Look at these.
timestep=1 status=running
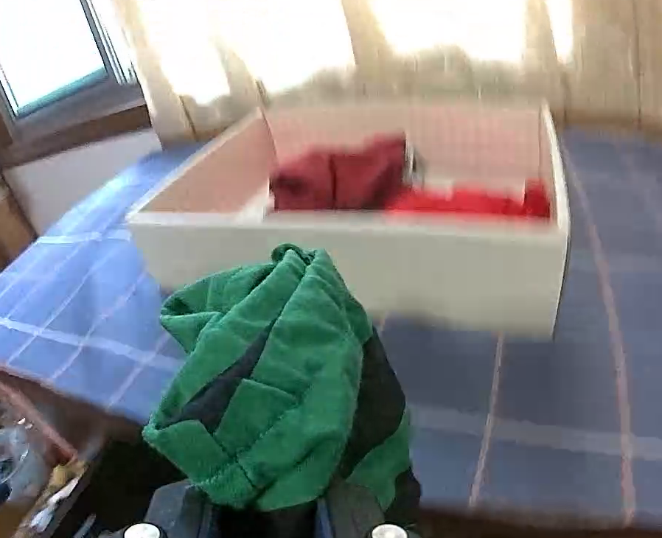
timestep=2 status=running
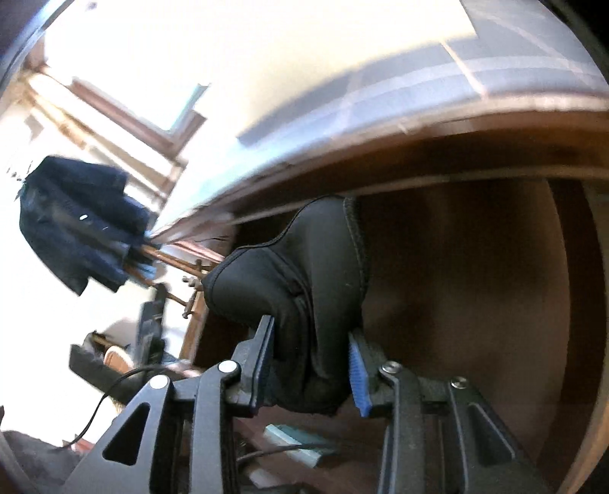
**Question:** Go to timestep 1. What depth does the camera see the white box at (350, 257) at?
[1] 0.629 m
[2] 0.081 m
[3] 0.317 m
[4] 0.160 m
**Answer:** [3]

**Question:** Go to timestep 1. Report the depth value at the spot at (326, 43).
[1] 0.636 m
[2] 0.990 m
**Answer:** [1]

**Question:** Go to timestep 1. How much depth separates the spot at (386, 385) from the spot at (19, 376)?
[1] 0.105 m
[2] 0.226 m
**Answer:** [2]

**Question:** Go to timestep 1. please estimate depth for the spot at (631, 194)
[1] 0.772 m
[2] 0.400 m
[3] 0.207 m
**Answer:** [2]

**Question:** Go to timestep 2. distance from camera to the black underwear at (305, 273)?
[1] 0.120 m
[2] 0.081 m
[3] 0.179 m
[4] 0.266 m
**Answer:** [1]

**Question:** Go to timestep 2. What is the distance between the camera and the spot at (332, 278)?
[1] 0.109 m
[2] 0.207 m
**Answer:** [1]

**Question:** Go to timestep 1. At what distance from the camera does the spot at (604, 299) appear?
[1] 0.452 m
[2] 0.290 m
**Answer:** [2]

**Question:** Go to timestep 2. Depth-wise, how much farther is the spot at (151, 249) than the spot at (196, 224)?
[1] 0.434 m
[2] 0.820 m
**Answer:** [2]

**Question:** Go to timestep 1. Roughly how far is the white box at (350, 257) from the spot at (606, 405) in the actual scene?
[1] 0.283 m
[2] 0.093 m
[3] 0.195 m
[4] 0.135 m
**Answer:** [3]

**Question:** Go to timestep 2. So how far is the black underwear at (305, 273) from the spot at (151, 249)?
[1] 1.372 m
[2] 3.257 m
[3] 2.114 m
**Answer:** [1]

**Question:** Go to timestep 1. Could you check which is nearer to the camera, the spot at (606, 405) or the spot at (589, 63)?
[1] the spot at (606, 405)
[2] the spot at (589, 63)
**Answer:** [1]

